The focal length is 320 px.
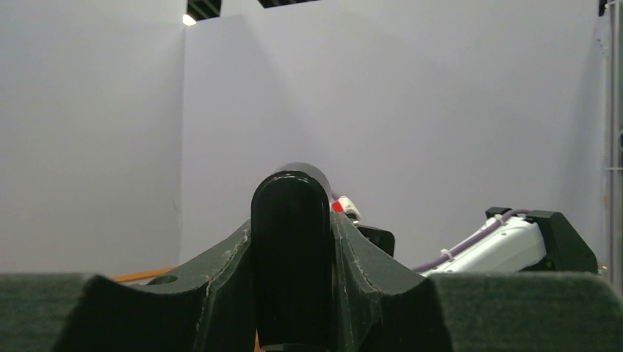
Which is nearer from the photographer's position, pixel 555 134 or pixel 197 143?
pixel 555 134

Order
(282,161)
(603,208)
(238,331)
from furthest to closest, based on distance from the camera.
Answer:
(282,161) > (603,208) > (238,331)

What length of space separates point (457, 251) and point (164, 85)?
82.5 centimetres

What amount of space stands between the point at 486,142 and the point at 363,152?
27.3 centimetres

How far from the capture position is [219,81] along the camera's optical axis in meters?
0.898

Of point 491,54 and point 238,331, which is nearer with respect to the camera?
point 238,331

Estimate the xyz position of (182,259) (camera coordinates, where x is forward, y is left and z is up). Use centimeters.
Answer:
(93.1, 38.8, -23.7)

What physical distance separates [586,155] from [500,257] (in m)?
0.437

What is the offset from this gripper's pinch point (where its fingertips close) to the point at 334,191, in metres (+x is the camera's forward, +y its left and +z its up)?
(0.651, -0.058, -0.010)

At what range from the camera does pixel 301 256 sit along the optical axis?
0.369 ft

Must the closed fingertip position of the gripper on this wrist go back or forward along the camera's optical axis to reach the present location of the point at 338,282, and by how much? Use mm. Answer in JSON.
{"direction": "back", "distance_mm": 32}

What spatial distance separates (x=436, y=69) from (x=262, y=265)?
0.738 metres

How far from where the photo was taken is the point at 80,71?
2.066ft

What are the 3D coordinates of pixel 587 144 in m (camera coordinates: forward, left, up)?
(0.633, -0.550, 0.072)

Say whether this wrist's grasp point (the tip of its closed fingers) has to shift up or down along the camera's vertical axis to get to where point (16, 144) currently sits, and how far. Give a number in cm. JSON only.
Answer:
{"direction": "up", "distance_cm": 7.9}

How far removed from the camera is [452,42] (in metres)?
0.714

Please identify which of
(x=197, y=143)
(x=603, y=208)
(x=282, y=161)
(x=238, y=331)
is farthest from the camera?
(x=197, y=143)

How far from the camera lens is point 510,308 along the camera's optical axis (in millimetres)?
32

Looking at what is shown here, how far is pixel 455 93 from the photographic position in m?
0.713

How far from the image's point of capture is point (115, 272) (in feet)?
2.360

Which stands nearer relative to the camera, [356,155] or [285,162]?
[356,155]

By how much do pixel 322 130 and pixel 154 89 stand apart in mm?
453

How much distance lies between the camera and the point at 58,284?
0.109 feet

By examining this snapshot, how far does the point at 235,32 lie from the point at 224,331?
94.2 cm

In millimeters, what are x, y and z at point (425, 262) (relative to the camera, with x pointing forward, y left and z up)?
(734, -258, -191)

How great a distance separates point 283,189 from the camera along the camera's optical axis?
11.1 centimetres

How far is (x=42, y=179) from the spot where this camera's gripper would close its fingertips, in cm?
64.0
